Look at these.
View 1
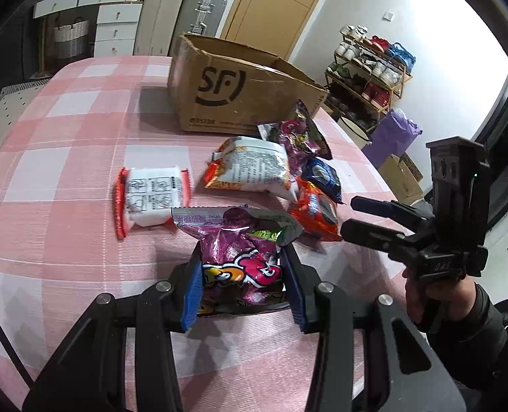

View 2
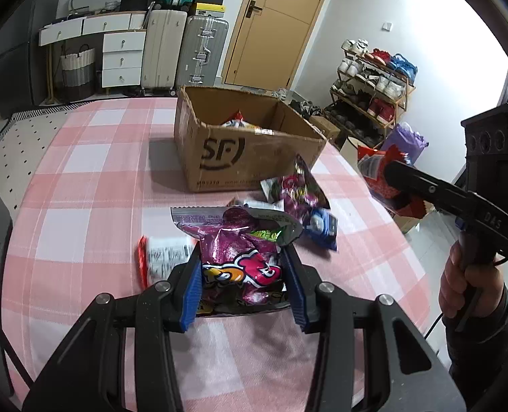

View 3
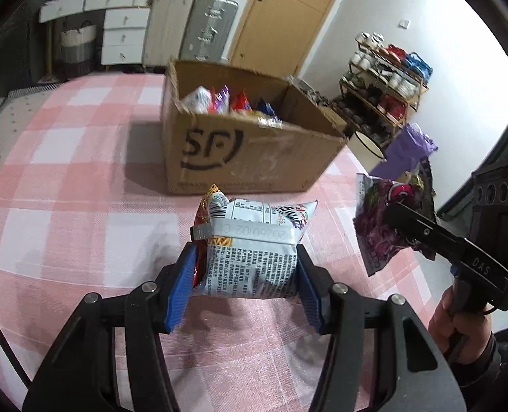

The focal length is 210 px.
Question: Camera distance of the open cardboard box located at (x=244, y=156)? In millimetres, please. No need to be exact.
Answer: 211 mm.

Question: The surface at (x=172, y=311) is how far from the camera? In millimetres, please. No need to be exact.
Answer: 70 mm.

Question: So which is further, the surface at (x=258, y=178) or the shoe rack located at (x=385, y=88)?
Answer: The shoe rack located at (x=385, y=88).

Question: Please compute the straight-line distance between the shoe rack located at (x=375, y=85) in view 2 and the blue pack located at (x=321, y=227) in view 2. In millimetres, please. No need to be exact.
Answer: 2118 mm.

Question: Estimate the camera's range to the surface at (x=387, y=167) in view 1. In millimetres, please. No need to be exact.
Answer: 1564 mm.

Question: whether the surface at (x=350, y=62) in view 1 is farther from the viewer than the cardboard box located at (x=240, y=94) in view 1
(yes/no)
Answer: Yes.

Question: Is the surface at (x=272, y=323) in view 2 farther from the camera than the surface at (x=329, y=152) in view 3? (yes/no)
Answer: No.

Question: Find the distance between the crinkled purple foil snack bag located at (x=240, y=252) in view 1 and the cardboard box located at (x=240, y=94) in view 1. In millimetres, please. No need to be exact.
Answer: 224 mm.

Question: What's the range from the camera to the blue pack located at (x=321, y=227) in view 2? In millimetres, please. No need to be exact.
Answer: 291 mm.

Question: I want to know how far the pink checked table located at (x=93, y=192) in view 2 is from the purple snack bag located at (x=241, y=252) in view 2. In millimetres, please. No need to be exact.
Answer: 274 mm.

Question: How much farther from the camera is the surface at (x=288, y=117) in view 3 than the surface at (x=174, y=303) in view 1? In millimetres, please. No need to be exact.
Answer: 253 mm.

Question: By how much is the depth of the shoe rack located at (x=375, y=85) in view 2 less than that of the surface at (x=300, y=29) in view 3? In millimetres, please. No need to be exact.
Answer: 522 mm.

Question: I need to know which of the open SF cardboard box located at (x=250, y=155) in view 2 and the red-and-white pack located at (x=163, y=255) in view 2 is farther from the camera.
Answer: The open SF cardboard box.

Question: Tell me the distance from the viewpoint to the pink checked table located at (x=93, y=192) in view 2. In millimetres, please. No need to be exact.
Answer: 248 mm.

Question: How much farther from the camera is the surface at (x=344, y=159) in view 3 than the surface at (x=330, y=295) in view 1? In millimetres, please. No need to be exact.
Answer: 402 mm.

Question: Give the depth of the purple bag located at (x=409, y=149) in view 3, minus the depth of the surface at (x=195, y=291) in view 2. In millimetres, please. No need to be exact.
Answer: 1284 mm.

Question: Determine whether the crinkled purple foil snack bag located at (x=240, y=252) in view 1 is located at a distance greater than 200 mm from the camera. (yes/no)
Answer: No.

